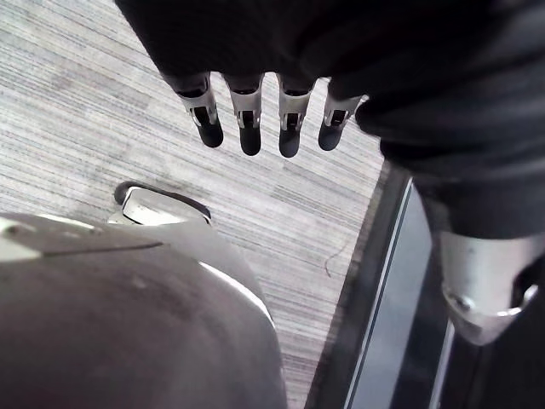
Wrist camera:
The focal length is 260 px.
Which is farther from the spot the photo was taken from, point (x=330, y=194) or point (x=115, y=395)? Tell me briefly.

That's point (x=330, y=194).

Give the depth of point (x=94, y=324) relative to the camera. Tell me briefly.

Its depth is about 7.9 centimeters.

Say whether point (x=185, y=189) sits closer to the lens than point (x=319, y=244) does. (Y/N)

Y

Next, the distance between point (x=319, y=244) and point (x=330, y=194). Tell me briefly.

Best guess: 12.5 centimeters.

